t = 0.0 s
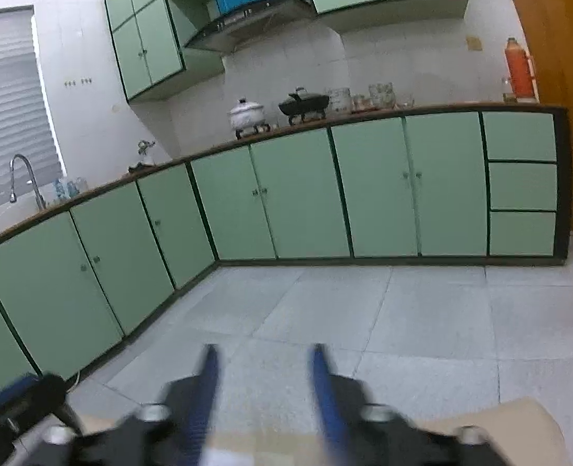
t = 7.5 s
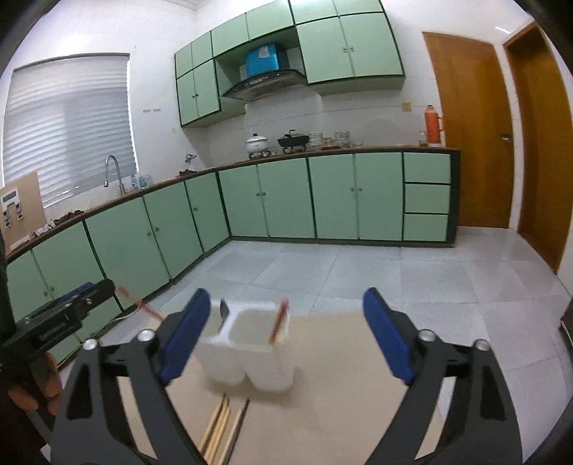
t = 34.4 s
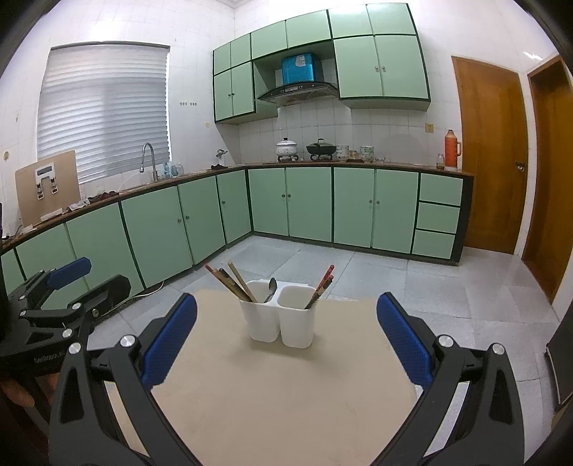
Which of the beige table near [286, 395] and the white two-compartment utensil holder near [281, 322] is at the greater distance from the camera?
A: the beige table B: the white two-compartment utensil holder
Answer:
B
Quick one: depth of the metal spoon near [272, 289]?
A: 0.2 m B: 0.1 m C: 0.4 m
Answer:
C
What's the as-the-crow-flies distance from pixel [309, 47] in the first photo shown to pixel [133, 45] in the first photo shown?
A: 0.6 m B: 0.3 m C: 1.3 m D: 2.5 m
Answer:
C
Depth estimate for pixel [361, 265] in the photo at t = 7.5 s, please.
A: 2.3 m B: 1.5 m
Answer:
B
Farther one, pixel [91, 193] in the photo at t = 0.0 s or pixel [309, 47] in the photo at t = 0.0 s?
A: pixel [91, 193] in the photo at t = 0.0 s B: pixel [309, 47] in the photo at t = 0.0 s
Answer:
B
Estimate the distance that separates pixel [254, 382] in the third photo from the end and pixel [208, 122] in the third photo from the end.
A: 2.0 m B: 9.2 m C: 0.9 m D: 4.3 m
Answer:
A
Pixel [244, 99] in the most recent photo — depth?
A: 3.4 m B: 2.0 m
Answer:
B
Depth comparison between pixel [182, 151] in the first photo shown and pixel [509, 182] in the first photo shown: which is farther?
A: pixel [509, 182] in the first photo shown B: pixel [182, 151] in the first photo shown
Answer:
B
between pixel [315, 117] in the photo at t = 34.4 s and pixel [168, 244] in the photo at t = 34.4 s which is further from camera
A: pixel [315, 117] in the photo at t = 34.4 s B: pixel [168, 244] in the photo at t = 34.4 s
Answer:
A
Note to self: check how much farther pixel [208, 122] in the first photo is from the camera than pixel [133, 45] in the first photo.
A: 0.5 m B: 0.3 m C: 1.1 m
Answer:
A
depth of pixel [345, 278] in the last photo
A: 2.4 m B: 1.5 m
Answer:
B
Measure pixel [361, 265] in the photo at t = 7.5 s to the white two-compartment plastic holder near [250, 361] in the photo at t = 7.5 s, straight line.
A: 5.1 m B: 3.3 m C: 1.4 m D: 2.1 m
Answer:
C
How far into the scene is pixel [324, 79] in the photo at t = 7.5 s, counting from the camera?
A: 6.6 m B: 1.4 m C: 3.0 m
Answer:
B
